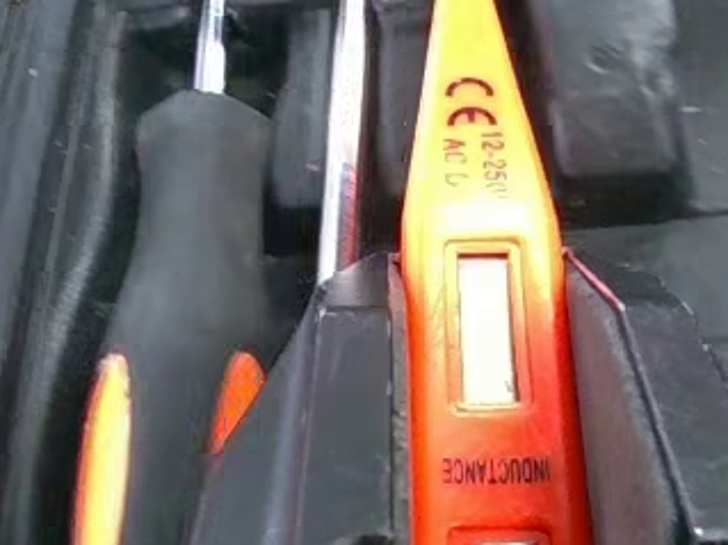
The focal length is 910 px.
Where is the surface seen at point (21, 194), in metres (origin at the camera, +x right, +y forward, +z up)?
(-0.047, 0.125, 0.011)

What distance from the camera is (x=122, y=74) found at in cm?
13.7

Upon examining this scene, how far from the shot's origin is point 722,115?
0.13 metres

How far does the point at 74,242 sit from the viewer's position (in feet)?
0.41

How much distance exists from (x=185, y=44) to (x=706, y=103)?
0.08 metres

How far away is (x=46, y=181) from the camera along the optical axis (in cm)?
12.7

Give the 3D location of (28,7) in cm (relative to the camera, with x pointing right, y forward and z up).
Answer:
(-5.2, 14.0, 4.1)

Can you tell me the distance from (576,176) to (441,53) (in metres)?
0.02

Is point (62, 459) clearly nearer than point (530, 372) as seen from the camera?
No

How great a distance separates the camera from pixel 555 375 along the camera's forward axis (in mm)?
88

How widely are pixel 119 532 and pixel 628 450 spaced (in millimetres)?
61

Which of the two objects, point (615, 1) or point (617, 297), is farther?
point (615, 1)

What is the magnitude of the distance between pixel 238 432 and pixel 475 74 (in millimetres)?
57

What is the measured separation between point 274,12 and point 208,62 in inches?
0.52

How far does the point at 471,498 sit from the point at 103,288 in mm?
66

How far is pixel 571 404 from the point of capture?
87 millimetres

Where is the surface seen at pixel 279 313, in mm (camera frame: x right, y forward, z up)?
(-11, 123, -5)

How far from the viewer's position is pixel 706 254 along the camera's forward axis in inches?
4.83

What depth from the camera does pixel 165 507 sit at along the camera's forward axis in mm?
104

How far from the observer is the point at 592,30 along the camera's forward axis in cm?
12.0
